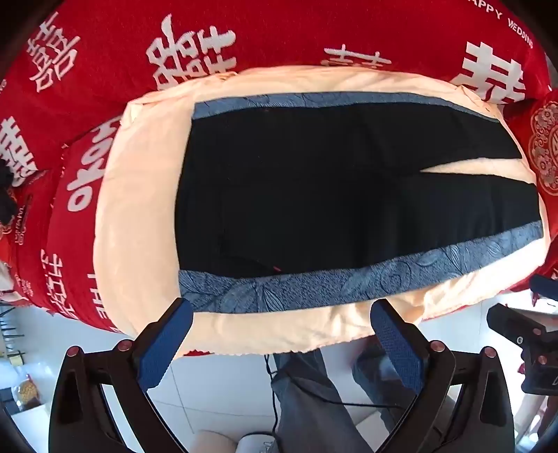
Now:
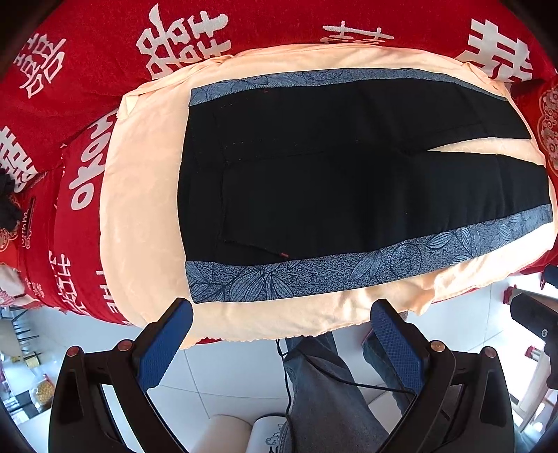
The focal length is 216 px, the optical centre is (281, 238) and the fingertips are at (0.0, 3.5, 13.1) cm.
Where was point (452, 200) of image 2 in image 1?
[442, 219]
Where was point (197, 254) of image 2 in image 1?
[190, 264]
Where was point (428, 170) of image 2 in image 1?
[420, 191]
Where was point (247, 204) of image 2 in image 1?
[243, 218]
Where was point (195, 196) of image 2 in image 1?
[193, 208]
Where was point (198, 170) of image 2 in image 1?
[197, 182]
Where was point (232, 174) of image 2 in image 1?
[230, 188]
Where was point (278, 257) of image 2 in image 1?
[270, 270]
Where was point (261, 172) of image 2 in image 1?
[258, 188]
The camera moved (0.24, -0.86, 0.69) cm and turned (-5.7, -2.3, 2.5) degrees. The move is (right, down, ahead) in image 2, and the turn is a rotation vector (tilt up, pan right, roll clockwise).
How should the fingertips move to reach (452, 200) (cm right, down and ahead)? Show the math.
In image 1: (442, 219)
Lens distortion: too large to triangulate
Depth ≈ 21.4 cm
Right of the camera ≈ 22.3 cm
Down from the camera ≈ -4.9 cm
Offset = (right, down, depth) - fingertips = (22.3, -4.9, 21.4) - (0.0, 3.5, 13.1) = (22.3, -8.4, 8.3) cm
Between the fingers? no
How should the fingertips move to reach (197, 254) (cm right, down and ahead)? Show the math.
In image 1: (190, 264)
Lens distortion: small
With the camera's turn undone = (190, 264) rotated by (5.7, 2.3, -2.5) degrees = (201, 246)
Parallax in y = 246 - 254 = -8 px, too small to triangulate
Depth ≈ 25.7 cm
Right of the camera ≈ -10.6 cm
Down from the camera ≈ 2.1 cm
Offset = (right, down, depth) - fingertips = (-10.6, 2.1, 25.7) - (0.0, 3.5, 13.1) = (-10.6, -1.4, 12.6) cm
Between the fingers? no
